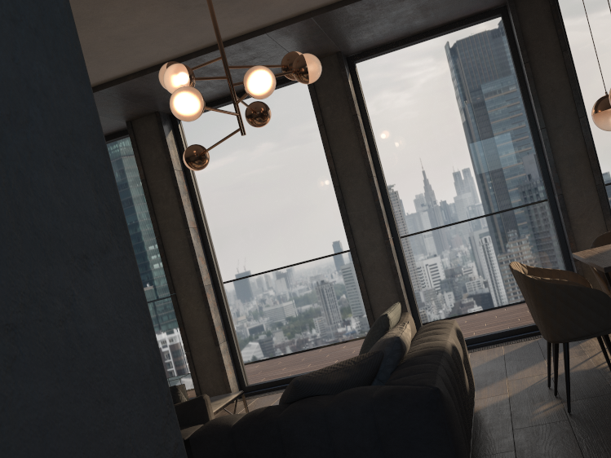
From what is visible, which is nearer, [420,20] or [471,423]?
[471,423]

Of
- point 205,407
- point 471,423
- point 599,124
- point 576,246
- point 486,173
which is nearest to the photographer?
point 205,407

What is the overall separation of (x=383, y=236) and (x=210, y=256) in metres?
1.87

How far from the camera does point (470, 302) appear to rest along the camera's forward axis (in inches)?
269

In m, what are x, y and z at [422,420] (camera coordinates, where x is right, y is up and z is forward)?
(0.47, -0.76, 2.82)

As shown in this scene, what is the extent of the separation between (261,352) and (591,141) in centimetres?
376

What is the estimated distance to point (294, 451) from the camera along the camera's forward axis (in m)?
2.96

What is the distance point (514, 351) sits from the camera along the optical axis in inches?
240

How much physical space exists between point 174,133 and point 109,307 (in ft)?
22.9

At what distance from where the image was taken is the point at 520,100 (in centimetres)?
669

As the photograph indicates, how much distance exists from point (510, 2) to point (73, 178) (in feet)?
20.9

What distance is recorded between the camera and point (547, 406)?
4202 mm

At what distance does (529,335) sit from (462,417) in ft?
11.6

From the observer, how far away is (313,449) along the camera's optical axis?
9.62ft

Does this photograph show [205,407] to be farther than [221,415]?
No

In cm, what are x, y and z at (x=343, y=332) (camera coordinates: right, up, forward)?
(38, -103, 714)

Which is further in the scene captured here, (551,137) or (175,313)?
(175,313)

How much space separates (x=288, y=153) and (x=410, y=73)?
4.64ft

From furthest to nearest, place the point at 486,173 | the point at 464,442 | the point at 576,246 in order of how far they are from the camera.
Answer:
the point at 486,173 > the point at 576,246 > the point at 464,442

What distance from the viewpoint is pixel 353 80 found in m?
7.03

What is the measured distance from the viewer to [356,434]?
2890mm

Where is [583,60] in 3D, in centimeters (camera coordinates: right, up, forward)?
(251, 151, 656)

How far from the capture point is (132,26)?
506cm
